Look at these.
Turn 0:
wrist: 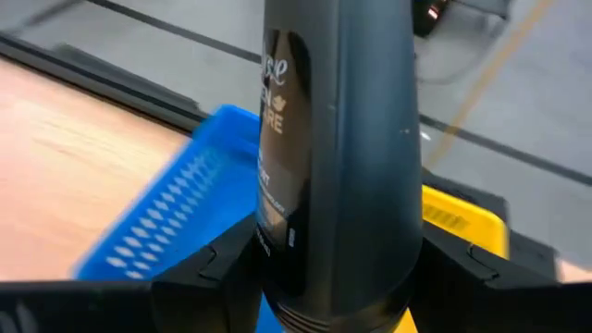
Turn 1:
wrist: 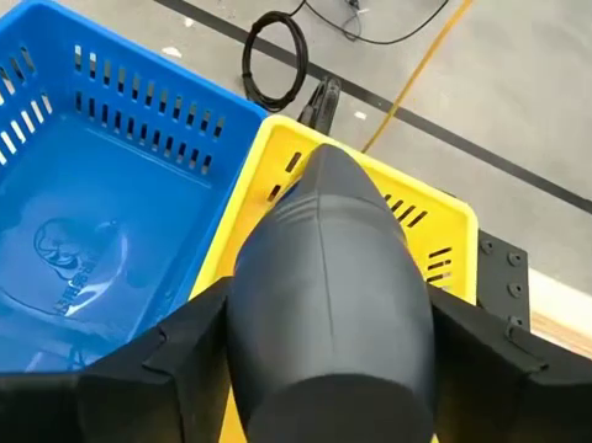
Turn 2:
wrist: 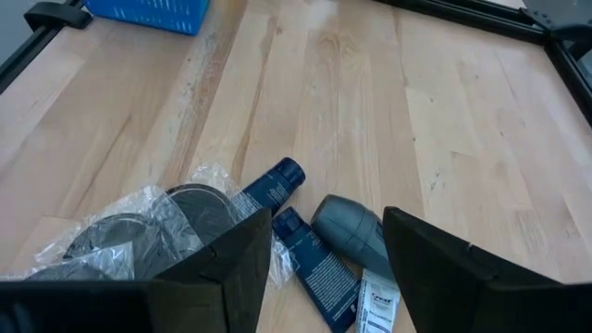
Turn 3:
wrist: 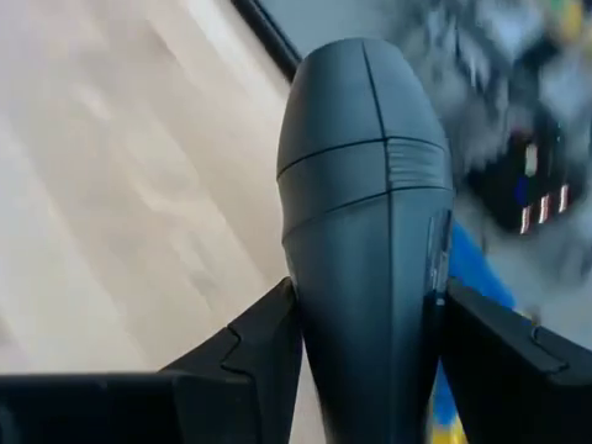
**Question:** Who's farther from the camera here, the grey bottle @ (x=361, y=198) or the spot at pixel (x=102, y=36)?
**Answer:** the spot at pixel (x=102, y=36)

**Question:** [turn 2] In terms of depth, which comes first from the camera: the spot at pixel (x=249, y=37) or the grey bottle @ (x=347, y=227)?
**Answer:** the grey bottle @ (x=347, y=227)

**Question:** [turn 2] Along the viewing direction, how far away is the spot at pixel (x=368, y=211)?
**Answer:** 244 mm

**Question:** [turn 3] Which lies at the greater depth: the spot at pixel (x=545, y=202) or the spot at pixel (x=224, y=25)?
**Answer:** the spot at pixel (x=545, y=202)

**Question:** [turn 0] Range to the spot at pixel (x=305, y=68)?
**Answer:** 63 mm

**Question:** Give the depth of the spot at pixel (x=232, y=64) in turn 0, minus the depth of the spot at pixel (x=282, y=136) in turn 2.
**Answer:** 1370 mm

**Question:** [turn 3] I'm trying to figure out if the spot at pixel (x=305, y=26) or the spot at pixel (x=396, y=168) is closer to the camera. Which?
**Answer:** the spot at pixel (x=396, y=168)

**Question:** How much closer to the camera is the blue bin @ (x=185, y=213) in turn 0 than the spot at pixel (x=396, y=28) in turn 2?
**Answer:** 251 mm

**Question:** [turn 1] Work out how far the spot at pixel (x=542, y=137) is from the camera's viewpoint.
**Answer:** 1915 mm

